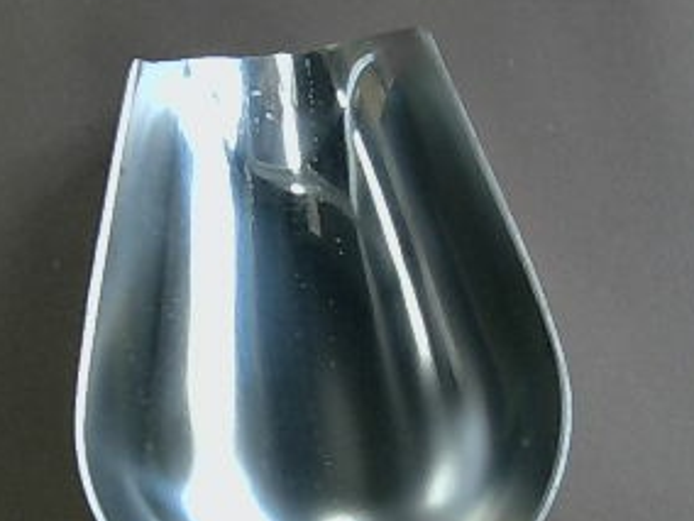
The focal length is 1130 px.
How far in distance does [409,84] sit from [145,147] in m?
0.061

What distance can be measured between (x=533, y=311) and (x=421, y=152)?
0.156ft

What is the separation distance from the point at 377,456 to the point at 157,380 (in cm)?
4.9

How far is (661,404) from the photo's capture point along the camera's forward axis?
26.0cm

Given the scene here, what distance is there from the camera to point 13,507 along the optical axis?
0.834 feet

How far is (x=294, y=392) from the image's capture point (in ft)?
0.790

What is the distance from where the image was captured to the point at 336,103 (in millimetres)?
266

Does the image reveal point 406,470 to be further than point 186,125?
No

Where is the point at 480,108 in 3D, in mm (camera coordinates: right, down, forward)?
(33, -37, 283)

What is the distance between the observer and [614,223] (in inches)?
10.75

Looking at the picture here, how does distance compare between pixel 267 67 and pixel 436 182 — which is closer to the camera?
pixel 436 182

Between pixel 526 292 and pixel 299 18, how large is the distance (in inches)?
3.98

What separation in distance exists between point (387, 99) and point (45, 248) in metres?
0.089

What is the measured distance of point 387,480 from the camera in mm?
233

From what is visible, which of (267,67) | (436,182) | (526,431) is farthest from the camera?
(267,67)

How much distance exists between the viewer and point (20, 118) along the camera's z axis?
0.283 metres

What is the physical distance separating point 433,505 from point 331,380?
35 millimetres

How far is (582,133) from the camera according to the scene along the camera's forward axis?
11.03 inches

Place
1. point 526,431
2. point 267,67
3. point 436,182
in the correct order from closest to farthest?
point 526,431 → point 436,182 → point 267,67

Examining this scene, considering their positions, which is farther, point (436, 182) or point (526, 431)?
point (436, 182)

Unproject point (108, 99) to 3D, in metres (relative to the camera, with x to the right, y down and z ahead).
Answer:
(-0.059, -0.039, 0.285)

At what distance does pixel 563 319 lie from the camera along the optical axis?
0.266 metres

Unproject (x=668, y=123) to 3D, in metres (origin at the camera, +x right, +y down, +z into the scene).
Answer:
(0.078, -0.033, 0.281)
